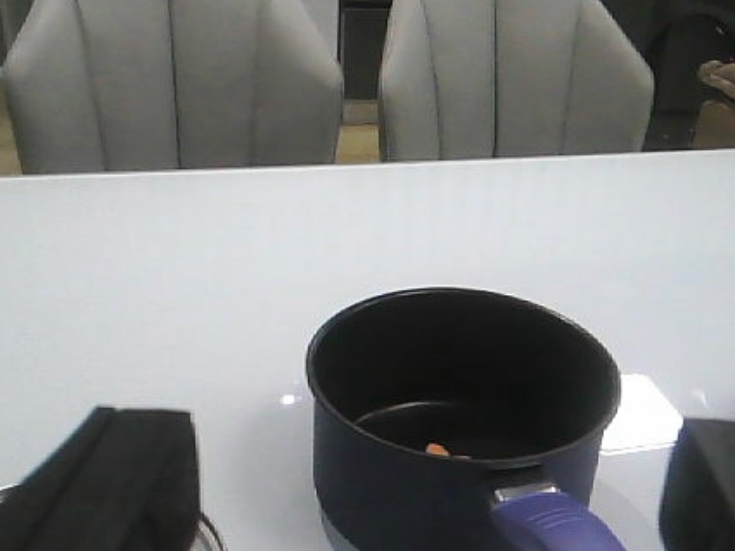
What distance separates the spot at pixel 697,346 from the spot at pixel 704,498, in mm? 597 millimetres
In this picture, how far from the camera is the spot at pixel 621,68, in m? 1.382 metres
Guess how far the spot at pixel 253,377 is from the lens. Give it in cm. 58.8 centimetres
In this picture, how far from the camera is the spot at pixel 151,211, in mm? 833 millimetres
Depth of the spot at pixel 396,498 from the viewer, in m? 0.409 metres
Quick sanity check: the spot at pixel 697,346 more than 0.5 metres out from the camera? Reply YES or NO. YES
